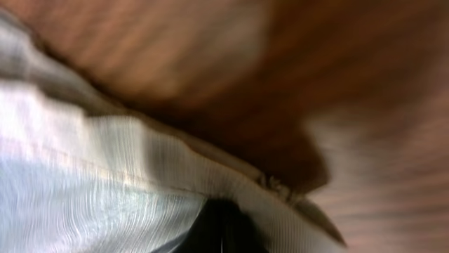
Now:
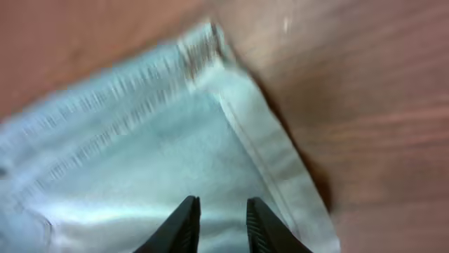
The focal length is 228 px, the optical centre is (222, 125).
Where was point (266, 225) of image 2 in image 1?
on the gripper
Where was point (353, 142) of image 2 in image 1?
[433, 213]
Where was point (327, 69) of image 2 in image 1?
[349, 80]
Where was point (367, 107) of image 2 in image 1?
out of view
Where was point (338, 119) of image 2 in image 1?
[392, 176]
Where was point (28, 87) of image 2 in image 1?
out of view
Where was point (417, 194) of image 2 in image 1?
out of view
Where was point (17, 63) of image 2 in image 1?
out of view
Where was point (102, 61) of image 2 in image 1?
out of view
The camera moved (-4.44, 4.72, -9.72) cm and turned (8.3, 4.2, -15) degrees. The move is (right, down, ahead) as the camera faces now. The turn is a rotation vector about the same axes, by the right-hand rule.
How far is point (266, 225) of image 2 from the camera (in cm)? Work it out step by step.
Match in image 1: it moves with the camera, so can't triangulate
Estimated depth ≈ 6.7 cm
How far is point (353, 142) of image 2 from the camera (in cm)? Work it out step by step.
Match in image 1: (433, 213)
Lens distortion: small
Without the rotation = (433, 213) rotated by (-8.3, -4.2, 15) degrees = (386, 299)
Shift in y = 299 - 142 = 157 px
Pixels from centre = 299 - 125 = 174 px
Depth = (focal length · move down - pixels from centre · move ahead) / shift = (228 · 4.72 - 174 · (-9.72)) / 157 = (1076.16 - (-1691.28)) / 157 = 2767.44 / 157 = 17.6 cm
